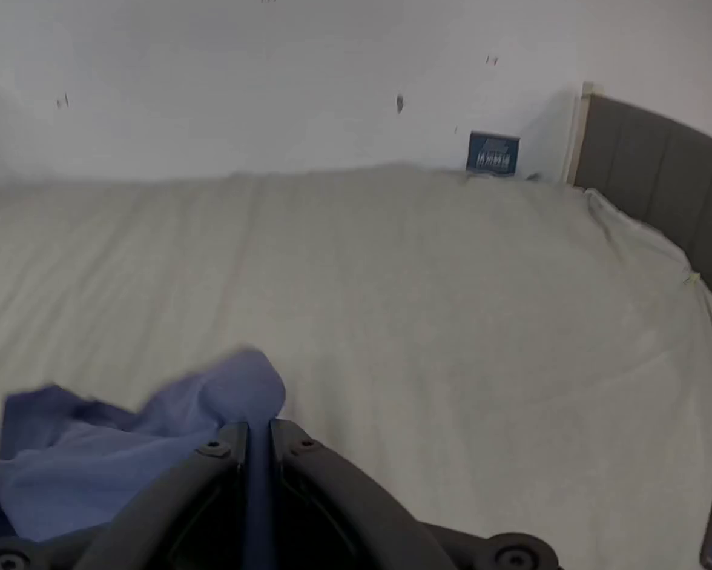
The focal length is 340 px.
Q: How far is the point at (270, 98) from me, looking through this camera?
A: Approximately 78.6cm.
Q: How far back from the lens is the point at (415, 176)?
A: Roughly 83.0cm from the viewpoint.
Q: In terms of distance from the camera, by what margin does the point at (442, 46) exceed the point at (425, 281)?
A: 32.8cm farther.
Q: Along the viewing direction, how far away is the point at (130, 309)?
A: Estimated at 34.0cm.
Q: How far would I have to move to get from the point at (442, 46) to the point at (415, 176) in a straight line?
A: The distance is about 37.6cm.
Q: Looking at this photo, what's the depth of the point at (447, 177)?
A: Depth: 83.6cm.
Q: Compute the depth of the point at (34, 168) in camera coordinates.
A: Around 72.0cm.
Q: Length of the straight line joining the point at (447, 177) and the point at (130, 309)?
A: My estimate is 76.1cm.
